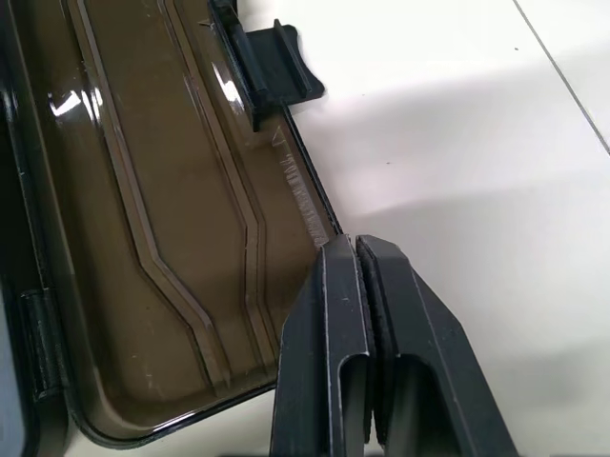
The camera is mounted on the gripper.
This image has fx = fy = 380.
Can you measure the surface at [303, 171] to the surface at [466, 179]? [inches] 2.4
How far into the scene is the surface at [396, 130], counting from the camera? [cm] 13.9
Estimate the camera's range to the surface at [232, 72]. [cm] 12.7
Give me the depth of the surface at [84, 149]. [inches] 4.5
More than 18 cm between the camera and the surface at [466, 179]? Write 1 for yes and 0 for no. 0
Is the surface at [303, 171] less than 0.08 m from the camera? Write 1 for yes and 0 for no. 0
